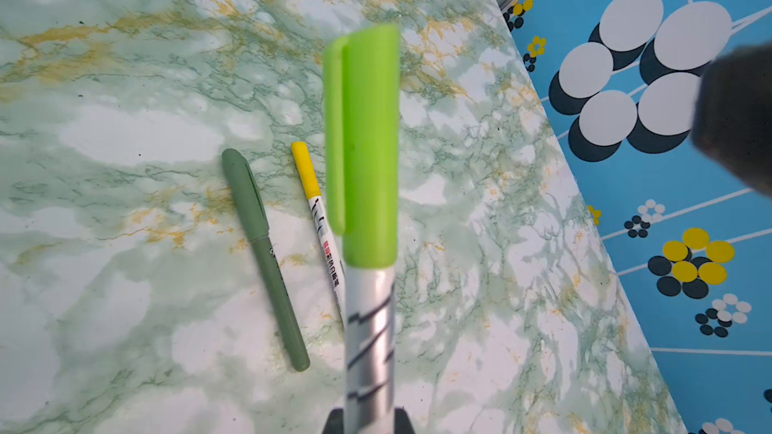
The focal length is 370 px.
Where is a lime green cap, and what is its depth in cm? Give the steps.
Position in the image: (362, 73)
Edge pixels: (326, 146), (398, 146)
Size in the image = 398 − 326 = 72 px
True size ≈ 1.3 cm
Distance = focal length × true size ÷ size in the image = 370 × 1.3 ÷ 72 = 6.7 cm
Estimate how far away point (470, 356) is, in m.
0.312
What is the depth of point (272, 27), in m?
0.308
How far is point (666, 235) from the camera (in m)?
0.528
